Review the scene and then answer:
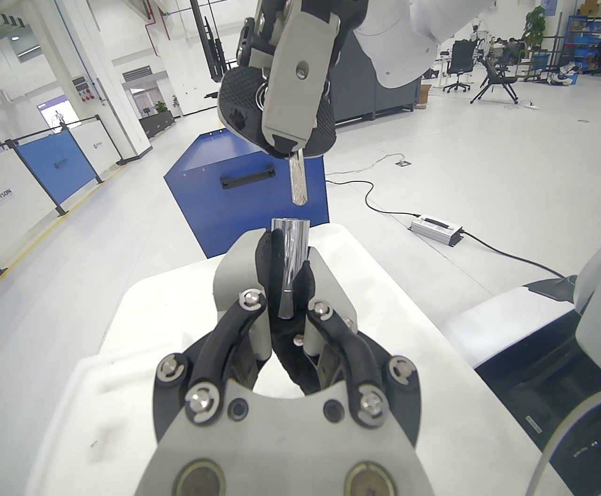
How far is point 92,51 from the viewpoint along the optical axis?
13.030 ft

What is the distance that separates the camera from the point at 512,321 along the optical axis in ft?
1.838

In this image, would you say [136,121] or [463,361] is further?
[136,121]

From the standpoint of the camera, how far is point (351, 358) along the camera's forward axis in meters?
0.070

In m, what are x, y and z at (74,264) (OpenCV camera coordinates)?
(-2.020, 0.113, 2.019)

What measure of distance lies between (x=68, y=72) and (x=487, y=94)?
8473 mm

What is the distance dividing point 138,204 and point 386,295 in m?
3.384

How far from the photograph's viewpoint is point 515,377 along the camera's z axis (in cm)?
52.8

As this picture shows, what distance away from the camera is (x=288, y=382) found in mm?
327

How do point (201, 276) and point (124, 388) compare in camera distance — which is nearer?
point (124, 388)

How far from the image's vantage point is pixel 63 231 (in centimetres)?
276.4

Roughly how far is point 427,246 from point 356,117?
11.567 feet

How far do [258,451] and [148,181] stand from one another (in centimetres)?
449.5

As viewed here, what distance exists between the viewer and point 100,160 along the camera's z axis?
175.31 inches

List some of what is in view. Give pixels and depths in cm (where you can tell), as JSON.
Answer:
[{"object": "lock", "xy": [291, 249], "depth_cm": 10.7}, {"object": "key", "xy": [298, 181]}]

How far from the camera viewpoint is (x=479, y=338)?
55.3 centimetres

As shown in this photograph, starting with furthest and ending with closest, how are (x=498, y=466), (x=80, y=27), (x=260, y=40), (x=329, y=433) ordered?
(x=80, y=27)
(x=498, y=466)
(x=260, y=40)
(x=329, y=433)

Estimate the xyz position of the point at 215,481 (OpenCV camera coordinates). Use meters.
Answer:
(-0.017, 0.053, 0.048)
